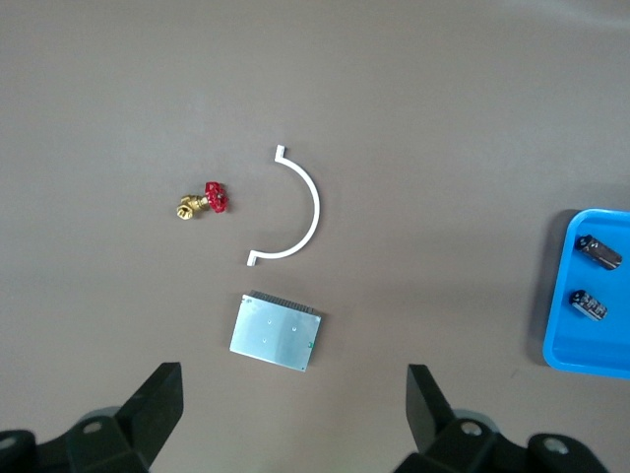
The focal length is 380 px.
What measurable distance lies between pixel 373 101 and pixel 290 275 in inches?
12.16

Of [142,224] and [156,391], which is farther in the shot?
[142,224]

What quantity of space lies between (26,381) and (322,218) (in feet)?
2.024

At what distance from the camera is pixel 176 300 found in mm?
656

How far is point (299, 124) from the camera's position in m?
0.607

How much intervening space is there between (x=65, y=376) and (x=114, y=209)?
32.4 cm

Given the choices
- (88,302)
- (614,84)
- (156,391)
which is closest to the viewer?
(156,391)

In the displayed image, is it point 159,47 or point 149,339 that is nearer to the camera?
point 159,47

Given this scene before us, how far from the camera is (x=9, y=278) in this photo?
66.3cm

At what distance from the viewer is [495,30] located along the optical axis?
22.60 inches

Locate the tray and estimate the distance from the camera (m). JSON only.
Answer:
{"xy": [562, 346], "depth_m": 0.630}

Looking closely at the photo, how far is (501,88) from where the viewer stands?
1.919ft

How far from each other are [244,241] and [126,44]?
1.195ft

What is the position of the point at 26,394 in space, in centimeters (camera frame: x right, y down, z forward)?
(-53.4, 28.2, 69.3)

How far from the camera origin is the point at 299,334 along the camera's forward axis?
615mm

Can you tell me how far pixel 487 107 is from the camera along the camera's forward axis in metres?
0.590

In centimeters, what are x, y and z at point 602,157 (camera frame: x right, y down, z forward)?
(44.5, -13.0, 59.1)

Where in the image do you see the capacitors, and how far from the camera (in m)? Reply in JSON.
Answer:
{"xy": [598, 250], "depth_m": 0.578}

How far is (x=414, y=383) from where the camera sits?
138 millimetres
